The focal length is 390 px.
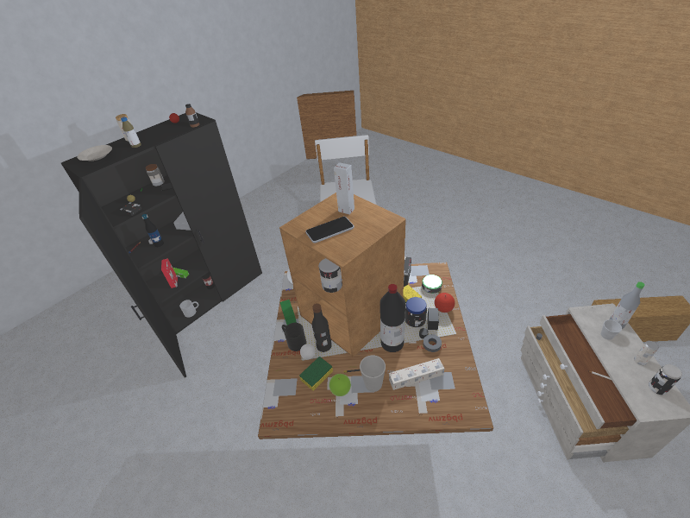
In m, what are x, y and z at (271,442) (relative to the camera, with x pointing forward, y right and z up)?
(2.206, -0.415, -1.031)

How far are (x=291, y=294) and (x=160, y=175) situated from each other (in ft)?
4.43

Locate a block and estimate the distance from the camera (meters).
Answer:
(288,312), 1.597 meters

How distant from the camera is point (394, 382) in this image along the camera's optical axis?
1.34 metres

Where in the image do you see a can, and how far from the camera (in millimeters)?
(432, 284), 1673 millimeters

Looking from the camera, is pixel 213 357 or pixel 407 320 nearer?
pixel 407 320

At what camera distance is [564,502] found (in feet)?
6.18

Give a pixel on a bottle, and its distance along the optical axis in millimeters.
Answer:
[392, 319], 1350 millimeters

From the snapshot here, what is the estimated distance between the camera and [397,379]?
1.35 m

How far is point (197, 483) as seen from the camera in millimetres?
2078

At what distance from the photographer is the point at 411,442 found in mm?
2146

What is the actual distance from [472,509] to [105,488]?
1.90 m

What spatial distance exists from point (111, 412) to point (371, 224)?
2.17 meters

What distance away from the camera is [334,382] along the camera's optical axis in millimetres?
1334

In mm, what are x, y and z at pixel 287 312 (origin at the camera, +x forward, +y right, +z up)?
(1597, -234, -216)

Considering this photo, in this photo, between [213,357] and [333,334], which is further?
[213,357]

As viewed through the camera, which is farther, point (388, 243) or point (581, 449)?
point (581, 449)

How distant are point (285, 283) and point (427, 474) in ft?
4.06

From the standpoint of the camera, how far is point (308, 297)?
5.301 ft

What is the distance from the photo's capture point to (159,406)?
7.949ft
